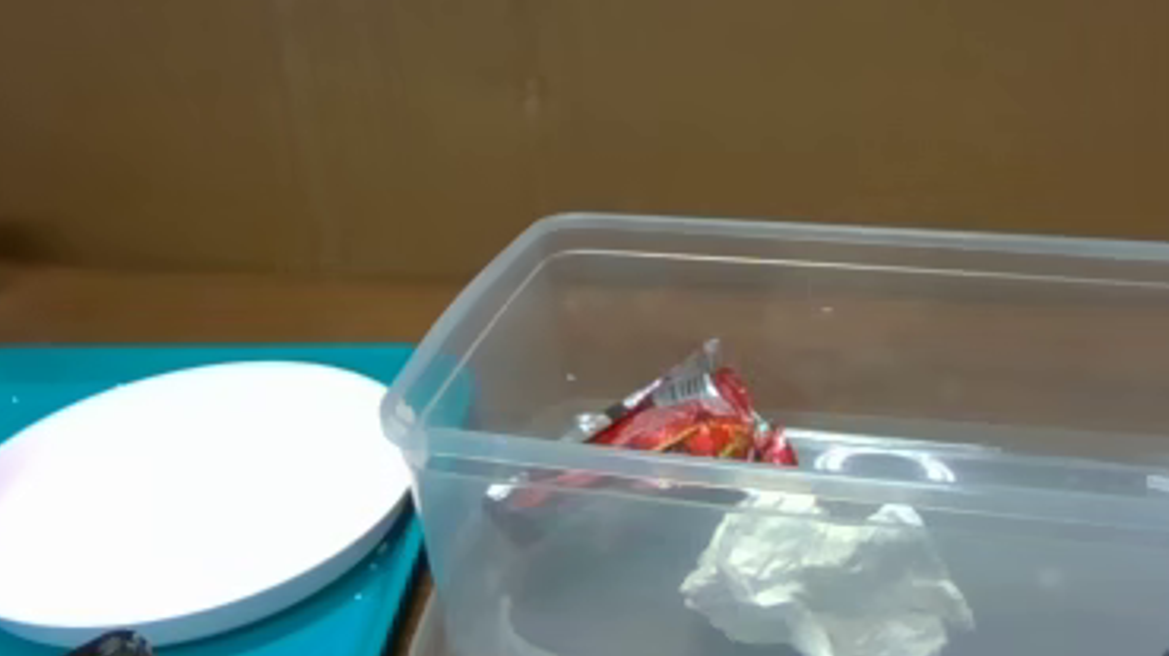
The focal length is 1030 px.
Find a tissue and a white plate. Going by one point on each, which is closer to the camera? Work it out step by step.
Tissue: at (831, 587), depth ≈ 29.6 cm
White plate: at (198, 492), depth ≈ 43.2 cm
Depths: 29.6 < 43.2
Closer to the camera: tissue
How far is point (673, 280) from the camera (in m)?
0.450
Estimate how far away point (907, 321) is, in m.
0.440
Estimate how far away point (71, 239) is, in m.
0.692
